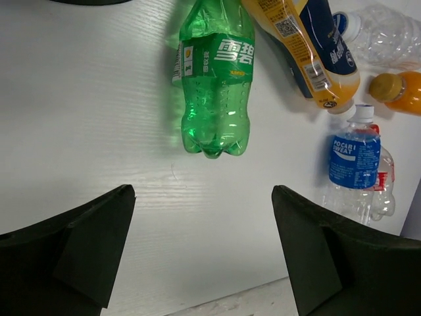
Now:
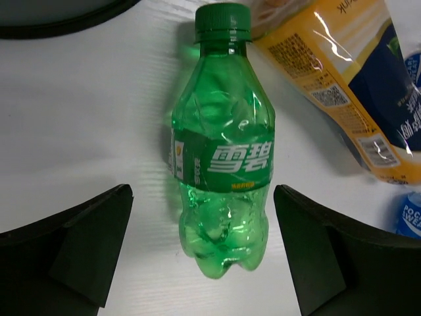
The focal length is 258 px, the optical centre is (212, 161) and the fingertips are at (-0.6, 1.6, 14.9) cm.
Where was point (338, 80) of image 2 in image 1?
[293, 11]
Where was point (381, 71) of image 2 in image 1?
[318, 8]
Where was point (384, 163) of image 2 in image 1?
[321, 86]
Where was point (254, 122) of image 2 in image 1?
[244, 28]
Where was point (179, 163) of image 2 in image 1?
[189, 62]
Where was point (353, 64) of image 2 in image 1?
out of view
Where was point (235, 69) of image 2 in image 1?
out of view
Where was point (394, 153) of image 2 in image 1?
[327, 76]
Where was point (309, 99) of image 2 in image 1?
[272, 33]
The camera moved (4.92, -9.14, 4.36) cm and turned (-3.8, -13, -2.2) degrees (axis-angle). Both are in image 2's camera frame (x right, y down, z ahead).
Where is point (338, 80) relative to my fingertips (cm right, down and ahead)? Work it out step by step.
Same point in image 1: (293, 11)
Lens distortion: small
With the camera's turn undone = (293, 11) rotated by (3.8, 13, 2.2) degrees = (377, -27)
Parallax in y = -27 - 80 = -107 px
Pixels from centre = -27 - 161 = -188 px
Depth = (focal length × move down - pixels from centre × move ahead) / parallax = (258 × (-9.14) - (-188) × 4.36) / (-107) = (-2358.12 - (-819.68)) / (-107) = -1538.44 / (-107) = 14.4 cm
Right of the camera = (x - centre x) × depth / focal length = (338 - 212) × 14.4 / 258 = 7.0 cm
Down from the camera = (y - centre y) × depth / focal length = (80 - 161) × 14.4 / 258 = -4.5 cm
From the fingertips = (right, down, depth) - fingertips = (7.0, -4.5, 14.4) - (-0.6, 1.6, 14.9) = (7.6, -6.1, -0.5) cm
Would the fingertips close on that exact spot? no
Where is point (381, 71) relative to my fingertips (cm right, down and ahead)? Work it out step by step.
Same point in image 1: (318, 8)
Lens distortion: small
With the camera's turn undone = (318, 8) rotated by (3.8, 13, 2.2) degrees = (410, -34)
Parallax in y = -34 - 71 = -105 px
Pixels from centre = -34 - 161 = -195 px
Depth = (focal length × move down - pixels from centre × move ahead) / parallax = (258 × (-9.14) - (-195) × 4.36) / (-105) = (-2358.12 - (-850.2)) / (-105) = -1507.92 / (-105) = 14.4 cm
Right of the camera ≈ 9.6 cm
Down from the camera ≈ -5.1 cm
From the fingertips = (right, down, depth) - fingertips = (9.6, -5.1, 14.4) - (-0.6, 1.6, 14.9) = (10.2, -6.7, -0.5) cm
Would the fingertips close on that exact spot? no
